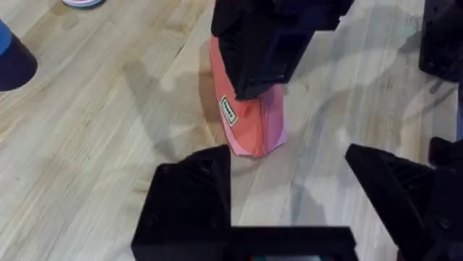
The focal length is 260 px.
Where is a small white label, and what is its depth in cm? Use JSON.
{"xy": [230, 115], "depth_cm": 33.8}
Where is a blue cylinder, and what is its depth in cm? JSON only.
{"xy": [18, 61], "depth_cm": 35.3}
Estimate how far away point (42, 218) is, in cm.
30.7
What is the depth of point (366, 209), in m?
0.34
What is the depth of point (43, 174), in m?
0.33
